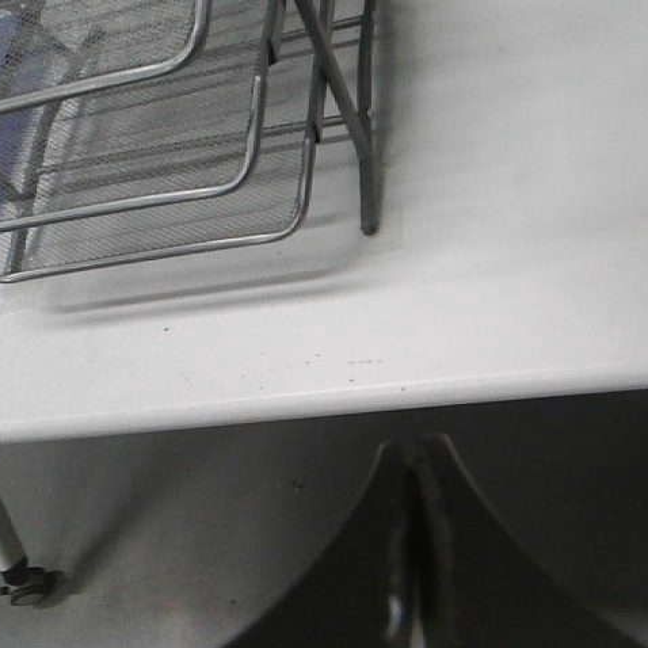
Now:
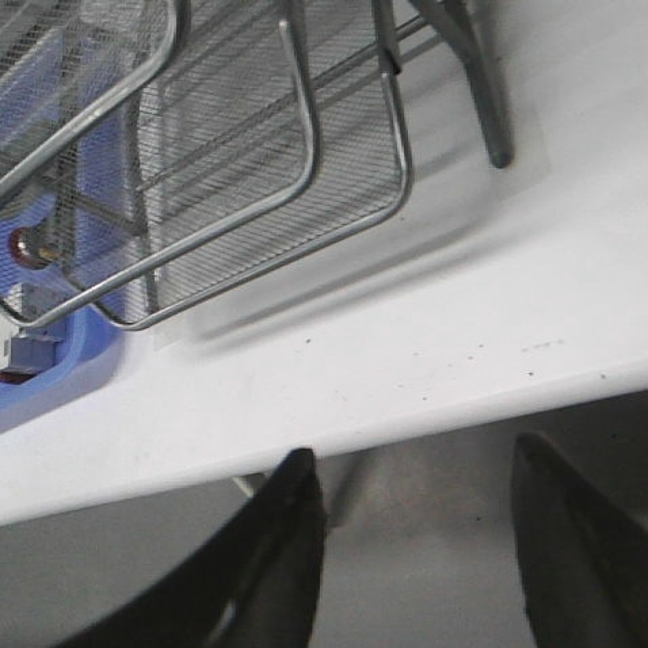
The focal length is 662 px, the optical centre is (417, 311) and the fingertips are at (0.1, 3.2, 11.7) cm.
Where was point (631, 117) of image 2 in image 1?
[463, 226]
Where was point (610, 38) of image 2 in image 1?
[461, 174]
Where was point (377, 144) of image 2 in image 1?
[279, 192]
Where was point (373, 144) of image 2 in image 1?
[275, 191]
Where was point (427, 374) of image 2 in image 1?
[268, 370]
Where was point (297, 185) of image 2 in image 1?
[222, 187]
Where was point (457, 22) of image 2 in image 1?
[364, 129]
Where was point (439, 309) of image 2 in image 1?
[291, 324]
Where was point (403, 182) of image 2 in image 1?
[297, 217]
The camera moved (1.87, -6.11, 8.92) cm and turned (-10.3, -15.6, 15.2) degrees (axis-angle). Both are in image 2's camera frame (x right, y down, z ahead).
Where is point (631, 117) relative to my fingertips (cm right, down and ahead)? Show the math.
In image 1: (463, 226)
Lens distortion: small
Without the rotation = (463, 226) rotated by (10.3, 15.6, -15.2) degrees = (613, 58)
Disparity in y = 58 - 117 = -59 px
Pixels from centre = 58 - 311 = -253 px
Depth = (focal length × move down - pixels from centre × move ahead) / disparity = (662 × (-6.11) - (-253) × 8.92) / (-59) = (-4044.82 - (-2256.76)) / (-59) = -1788.06 / (-59) = 30.3 cm
Right of the camera = (x - centre x) × depth / focal length = (631 - 417) × 30.3 / 662 = 9.8 cm
Down from the camera = (y - centre y) × depth / focal length = (117 - 311) × 30.3 / 662 = -8.9 cm
Offset = (right, down, depth) - fingertips = (9.8, -8.9, 30.3) - (0.1, 3.2, 11.7) = (9.7, -12.1, 18.6) cm
Between the fingers? no
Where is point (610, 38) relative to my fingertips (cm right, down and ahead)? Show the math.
In image 1: (461, 174)
Lens distortion: small, but the point shifts too little to triangulate reliably
Estimated depth ≈ 30.7 cm
Right of the camera ≈ 8.9 cm
Down from the camera ≈ -12.5 cm
Offset = (right, down, depth) - fingertips = (8.9, -12.5, 30.7) - (0.1, 3.2, 11.7) = (8.8, -15.7, 19.0) cm
Between the fingers? no
